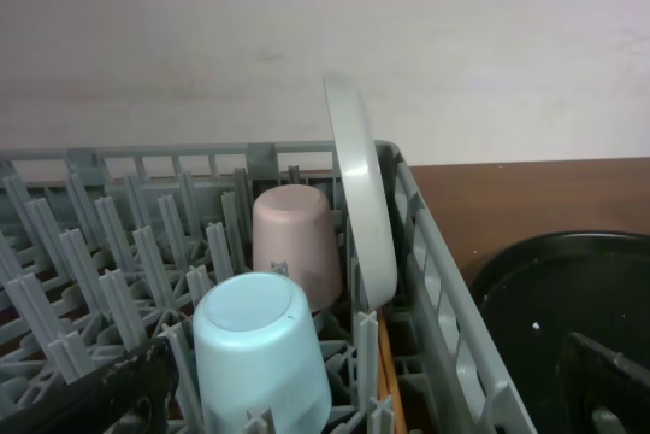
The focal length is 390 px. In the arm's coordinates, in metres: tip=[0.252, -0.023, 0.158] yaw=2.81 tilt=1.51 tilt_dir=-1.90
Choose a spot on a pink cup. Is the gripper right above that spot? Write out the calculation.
Pink cup: pixel (293, 233)
Spot straight below the gripper: below the image
Error right in the image ≈ -0.054 m
Error up in the image ≈ 0.171 m
Image right, in the arm's axes = (cos(yaw), sin(yaw)) = (cos(2.81), sin(2.81)) = (-0.946, 0.326)
Image up, in the arm's axes = (-sin(yaw), cos(yaw)) = (-0.326, -0.946)
Move = error right × image right + error up × image up = -0.054 × (-0.946, 0.326) + 0.171 × (-0.326, -0.946) = (-0.005, -0.179) m
Target = tip + move = (0.252, -0.023) + (-0.005, -0.179) = (0.247, -0.202) m
Distance to move = √((-0.005)² + (-0.179)²) = 0.179 m
Lined up (within 0.02 m)? 0.179 ≥ 0.02, so no
